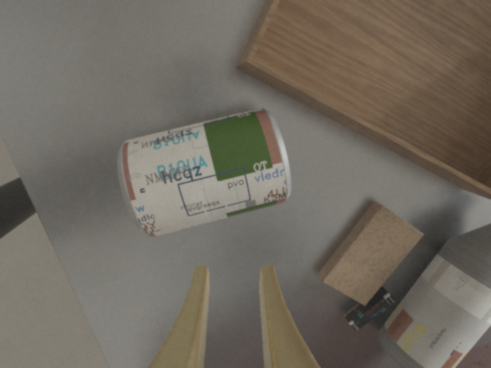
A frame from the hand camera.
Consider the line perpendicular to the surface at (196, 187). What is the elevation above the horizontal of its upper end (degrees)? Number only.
88

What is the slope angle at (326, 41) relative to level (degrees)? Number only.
0

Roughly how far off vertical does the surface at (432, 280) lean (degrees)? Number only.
4

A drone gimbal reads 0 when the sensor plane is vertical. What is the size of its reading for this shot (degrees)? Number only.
72

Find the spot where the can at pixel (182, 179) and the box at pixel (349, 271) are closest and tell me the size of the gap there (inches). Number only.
3.9

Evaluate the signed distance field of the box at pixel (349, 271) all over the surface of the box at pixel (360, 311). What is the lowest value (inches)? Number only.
0.2

